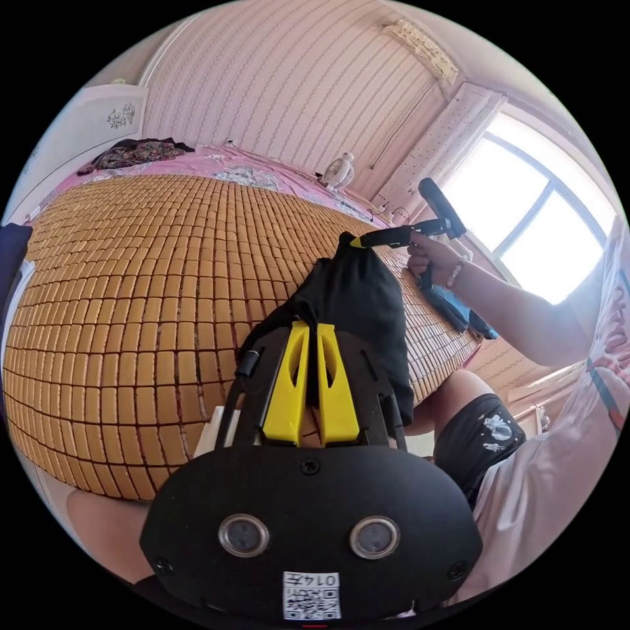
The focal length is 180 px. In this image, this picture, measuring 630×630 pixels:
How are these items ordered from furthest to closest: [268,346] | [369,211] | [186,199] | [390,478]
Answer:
[369,211], [186,199], [268,346], [390,478]

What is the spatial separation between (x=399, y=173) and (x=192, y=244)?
94.97 inches

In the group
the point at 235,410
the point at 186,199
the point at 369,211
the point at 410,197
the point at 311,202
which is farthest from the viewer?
the point at 410,197

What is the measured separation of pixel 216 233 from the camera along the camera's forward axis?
0.32 m

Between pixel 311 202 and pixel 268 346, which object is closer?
pixel 268 346

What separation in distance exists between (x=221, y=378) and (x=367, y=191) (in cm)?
244.5

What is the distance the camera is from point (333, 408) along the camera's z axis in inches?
2.71

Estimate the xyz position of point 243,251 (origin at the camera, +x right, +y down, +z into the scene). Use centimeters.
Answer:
(-14.5, -13.6, 32.8)

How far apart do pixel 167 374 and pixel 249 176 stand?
2.937ft

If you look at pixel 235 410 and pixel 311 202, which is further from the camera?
pixel 311 202

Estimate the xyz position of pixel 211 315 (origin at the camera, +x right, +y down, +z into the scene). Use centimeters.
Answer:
(-14.1, -0.7, 22.1)

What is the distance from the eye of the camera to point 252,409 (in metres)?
0.07

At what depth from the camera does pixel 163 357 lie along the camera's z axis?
161mm

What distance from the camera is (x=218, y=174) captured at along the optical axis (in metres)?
0.55

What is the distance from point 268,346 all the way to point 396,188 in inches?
95.85

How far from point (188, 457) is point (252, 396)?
14.4 cm

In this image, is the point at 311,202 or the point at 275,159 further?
the point at 275,159

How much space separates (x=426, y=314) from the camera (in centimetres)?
55.6

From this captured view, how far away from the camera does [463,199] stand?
1358mm

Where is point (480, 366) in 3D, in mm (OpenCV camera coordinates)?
(1480, 416, 1277)

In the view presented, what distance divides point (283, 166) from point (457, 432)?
169.0 cm

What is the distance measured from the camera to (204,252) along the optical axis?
0.907ft

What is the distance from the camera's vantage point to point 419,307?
0.55m
